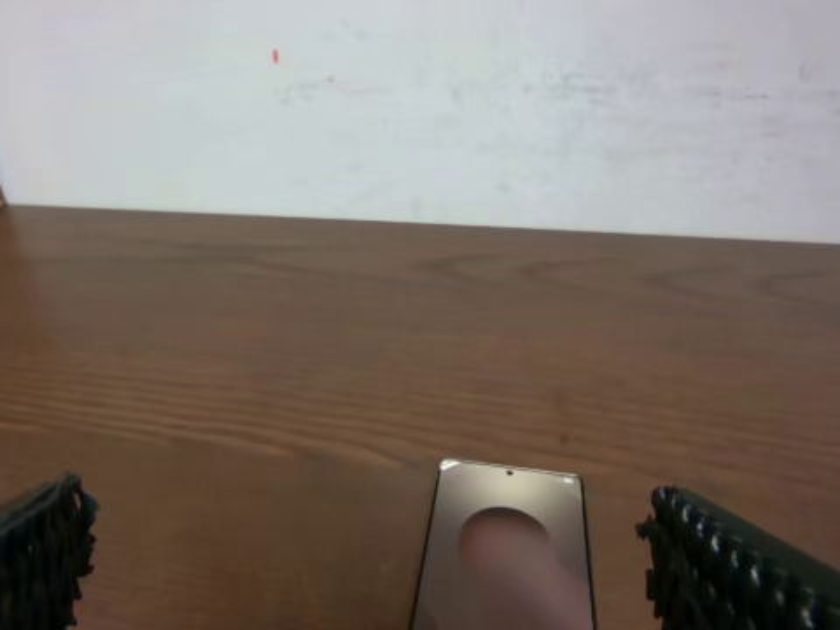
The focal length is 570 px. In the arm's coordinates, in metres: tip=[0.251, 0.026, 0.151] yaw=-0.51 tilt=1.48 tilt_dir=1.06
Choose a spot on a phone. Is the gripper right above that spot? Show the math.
Phone: pixel (504, 578)
Where the gripper would land: below the image
Gap right in the image ≈ 0.057 m
Gap up in the image ≈ 0.094 m
Image right, in the arm's axes = (cos(yaw), sin(yaw)) = (cos(-0.51), sin(-0.51)) = (0.873, -0.488)
Image up, in the arm's axes = (-sin(yaw), cos(yaw)) = (0.488, 0.873)
Move = gap right × image right + gap up × image up = 0.057 × (0.873, -0.488) + 0.094 × (0.488, 0.873) = (0.096, 0.054) m
Goal = tip + move = (0.251, 0.026) + (0.096, 0.054) = (0.347, 0.080) m
Distance to move = √(0.096² + 0.054²) = 0.110 m
Lined up (within 0.02 m)? 0.110 ≥ 0.02, so no
